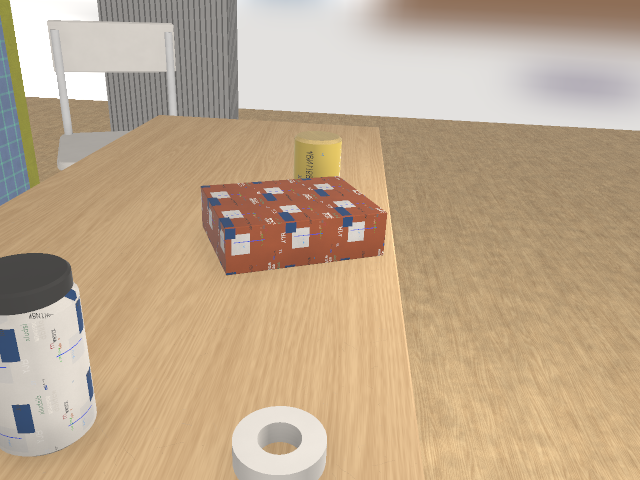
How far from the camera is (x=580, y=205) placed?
2.98m

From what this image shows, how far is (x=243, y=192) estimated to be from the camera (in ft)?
2.48

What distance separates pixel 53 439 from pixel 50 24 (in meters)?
1.89

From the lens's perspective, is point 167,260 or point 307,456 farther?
point 167,260

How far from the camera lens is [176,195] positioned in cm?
91.3

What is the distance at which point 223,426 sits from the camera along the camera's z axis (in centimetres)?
43.2

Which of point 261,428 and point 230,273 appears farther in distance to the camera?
point 230,273

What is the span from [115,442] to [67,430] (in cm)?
3.6

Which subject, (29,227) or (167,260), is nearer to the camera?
(167,260)

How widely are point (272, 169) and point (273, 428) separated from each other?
0.72 meters

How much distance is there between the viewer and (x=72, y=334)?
379 mm

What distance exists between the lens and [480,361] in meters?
1.64

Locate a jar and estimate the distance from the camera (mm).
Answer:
(42,357), 364 mm

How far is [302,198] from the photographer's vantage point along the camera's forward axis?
74.3cm

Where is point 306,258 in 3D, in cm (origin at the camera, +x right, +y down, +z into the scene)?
(-1.7, 2.3, 69.2)

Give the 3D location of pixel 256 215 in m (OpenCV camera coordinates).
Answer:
(-0.077, -0.030, 0.679)

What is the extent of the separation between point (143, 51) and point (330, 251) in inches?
64.85

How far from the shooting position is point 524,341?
68.76 inches
